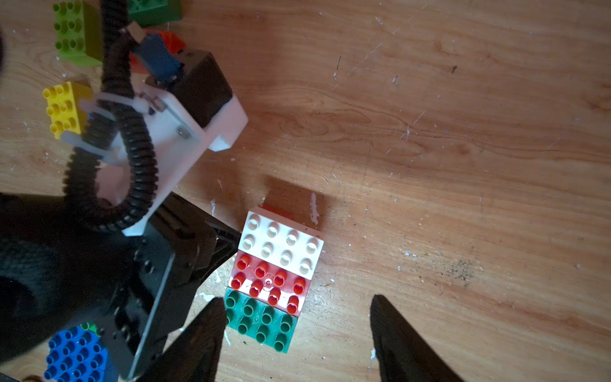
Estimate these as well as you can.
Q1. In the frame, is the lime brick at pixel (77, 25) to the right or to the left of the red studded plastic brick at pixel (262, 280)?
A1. left

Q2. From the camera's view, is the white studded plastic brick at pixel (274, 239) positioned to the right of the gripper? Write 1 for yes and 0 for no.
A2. 0

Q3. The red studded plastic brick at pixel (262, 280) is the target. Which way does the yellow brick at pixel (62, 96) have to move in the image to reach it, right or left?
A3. right

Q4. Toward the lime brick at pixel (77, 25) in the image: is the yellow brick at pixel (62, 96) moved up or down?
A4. up

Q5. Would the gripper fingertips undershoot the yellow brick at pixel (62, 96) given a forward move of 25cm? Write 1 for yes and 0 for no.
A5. 0

